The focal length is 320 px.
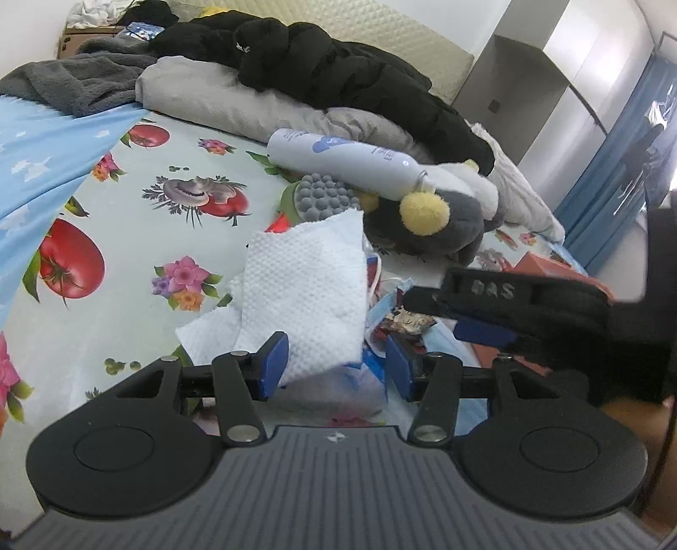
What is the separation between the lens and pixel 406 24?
143.2cm

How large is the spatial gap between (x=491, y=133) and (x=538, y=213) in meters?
1.484

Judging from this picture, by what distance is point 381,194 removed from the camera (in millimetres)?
370

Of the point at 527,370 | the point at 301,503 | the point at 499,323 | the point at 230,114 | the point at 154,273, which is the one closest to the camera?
the point at 301,503

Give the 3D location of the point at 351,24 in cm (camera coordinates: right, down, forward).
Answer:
(7.6, -136.7, 140.0)

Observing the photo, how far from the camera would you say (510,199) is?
727 mm

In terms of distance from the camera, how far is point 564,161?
1.775 meters

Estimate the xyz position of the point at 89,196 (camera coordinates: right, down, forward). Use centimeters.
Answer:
(-23.6, -6.7, 22.7)

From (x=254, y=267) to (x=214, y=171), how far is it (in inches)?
8.93

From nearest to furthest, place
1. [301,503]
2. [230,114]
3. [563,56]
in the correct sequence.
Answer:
[301,503]
[230,114]
[563,56]

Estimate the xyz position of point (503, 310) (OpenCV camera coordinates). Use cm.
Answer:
(7.6, 2.0, 13.0)

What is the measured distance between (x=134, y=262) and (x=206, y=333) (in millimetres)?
113

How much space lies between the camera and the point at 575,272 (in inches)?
13.74

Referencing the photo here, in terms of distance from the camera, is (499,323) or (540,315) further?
(499,323)

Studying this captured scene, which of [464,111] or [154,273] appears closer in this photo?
[154,273]

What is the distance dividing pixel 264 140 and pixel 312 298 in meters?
0.389

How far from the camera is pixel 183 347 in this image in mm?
167

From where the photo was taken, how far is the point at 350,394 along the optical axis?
204 millimetres

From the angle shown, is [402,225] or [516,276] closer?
[516,276]

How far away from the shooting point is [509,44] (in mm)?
1435

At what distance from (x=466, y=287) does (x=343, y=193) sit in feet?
0.799

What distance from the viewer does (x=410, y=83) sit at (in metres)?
0.538

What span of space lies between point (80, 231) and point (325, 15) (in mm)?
1779
